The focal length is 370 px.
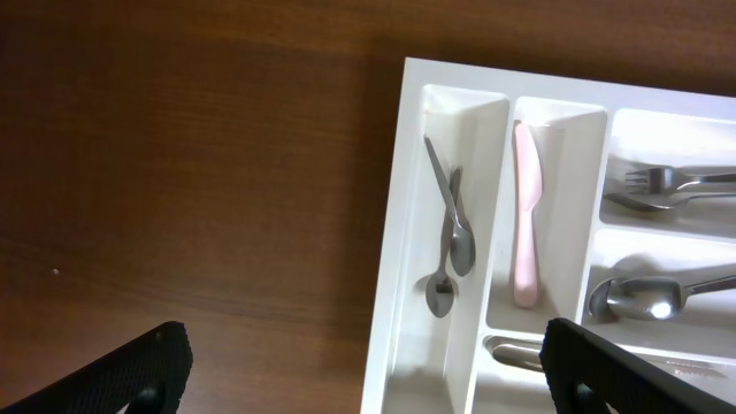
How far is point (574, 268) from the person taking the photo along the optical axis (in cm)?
32.5

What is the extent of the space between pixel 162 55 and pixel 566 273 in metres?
0.432

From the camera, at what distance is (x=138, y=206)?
36.9cm

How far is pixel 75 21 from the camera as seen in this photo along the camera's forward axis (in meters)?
0.360

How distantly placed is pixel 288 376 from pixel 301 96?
27.9cm

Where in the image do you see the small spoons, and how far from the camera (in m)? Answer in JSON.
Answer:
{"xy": [447, 240], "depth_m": 0.360}

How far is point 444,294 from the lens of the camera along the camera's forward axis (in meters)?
0.351

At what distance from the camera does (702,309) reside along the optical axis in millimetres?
360

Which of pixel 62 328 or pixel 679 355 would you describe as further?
pixel 62 328

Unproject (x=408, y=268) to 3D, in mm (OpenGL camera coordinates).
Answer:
(39, -59, -364)

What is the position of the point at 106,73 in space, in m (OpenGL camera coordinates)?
(-0.257, 0.132, -0.362)

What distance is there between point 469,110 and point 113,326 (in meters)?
0.411

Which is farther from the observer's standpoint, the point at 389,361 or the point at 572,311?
the point at 389,361

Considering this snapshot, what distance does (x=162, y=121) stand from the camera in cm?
36.3

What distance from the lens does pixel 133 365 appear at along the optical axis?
7.3 cm

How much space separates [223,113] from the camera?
361 mm

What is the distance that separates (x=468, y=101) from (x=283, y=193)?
0.192m
